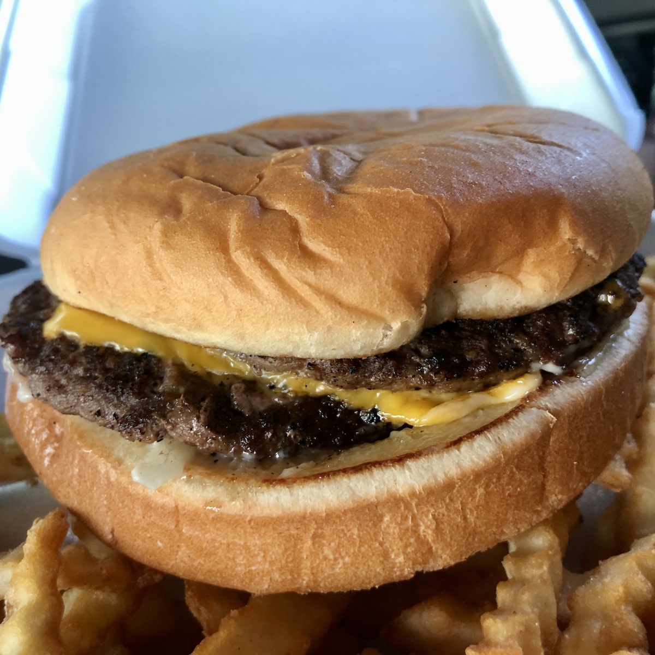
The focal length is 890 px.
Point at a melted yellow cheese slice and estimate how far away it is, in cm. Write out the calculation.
Location: (298, 385)
Edges: (43, 326), (538, 385)
Size in the image = sqrt((538 - 43)^2 + (385 - 326)^2) = 499 px
Physical size: about 9.5 cm
Depth = focal length * physical size / size in the image = 890 * 9.5 / 499 = 16.9 cm
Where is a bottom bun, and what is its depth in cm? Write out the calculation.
Location: (350, 498)
Edges: (84, 521), (621, 443)
Size in the image = sqrt((621 - 84)^2 + (521 - 443)^2) = 543 px
Physical size: about 9.9 cm
Depth = focal length * physical size / size in the image = 890 * 9.9 / 543 = 16.2 cm
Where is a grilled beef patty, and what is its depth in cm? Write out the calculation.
Location: (479, 343)
Edges: (233, 356), (639, 297)
Size in the image = sqrt((639 - 233)^2 + (356 - 297)^2) = 410 px
Physical size: about 7.6 cm
Depth = focal length * physical size / size in the image = 890 * 7.6 / 410 = 16.5 cm
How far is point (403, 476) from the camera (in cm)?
15.9
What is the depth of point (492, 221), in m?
0.158
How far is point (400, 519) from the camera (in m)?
0.160
